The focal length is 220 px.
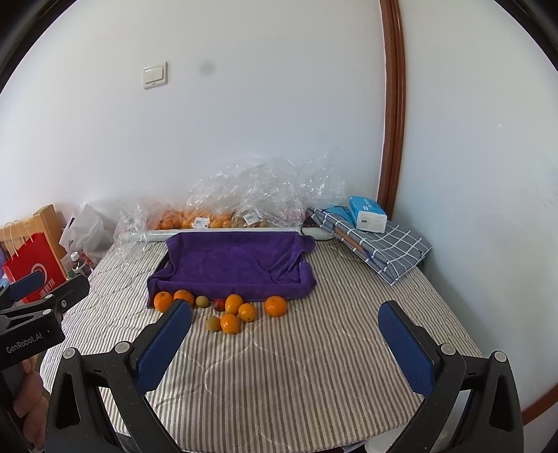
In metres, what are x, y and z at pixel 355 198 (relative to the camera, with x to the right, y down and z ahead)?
(0.245, -0.092, 0.674)

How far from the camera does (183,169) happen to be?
2.179 ft

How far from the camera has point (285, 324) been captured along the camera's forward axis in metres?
0.36

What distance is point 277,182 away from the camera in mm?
640

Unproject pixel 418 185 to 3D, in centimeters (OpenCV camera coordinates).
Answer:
(43.9, -13.7, 59.2)

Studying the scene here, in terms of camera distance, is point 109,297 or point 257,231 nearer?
point 109,297

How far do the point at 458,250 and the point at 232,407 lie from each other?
23.59 inches

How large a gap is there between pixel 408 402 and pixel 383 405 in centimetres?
4.4

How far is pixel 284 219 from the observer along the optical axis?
610mm

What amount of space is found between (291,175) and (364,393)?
1.675 feet

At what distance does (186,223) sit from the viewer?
654 millimetres

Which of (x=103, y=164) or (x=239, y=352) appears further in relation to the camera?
(x=103, y=164)

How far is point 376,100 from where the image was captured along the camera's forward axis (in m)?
0.62

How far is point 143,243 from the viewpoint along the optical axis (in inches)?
23.05

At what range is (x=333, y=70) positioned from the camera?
1.866 feet

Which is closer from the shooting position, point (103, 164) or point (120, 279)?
point (120, 279)

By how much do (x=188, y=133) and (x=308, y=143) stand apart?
0.39 metres

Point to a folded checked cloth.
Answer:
[380, 244]

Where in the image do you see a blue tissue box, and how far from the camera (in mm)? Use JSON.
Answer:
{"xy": [366, 213], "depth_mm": 565}
